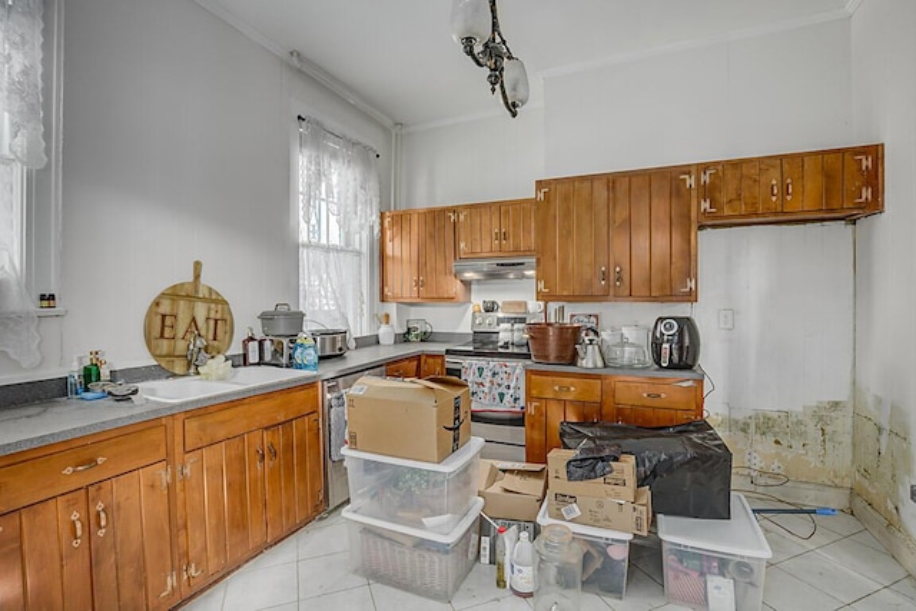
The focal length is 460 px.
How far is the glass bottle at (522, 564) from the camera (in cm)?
205.9
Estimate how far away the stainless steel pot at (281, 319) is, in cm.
301.4
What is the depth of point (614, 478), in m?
2.04
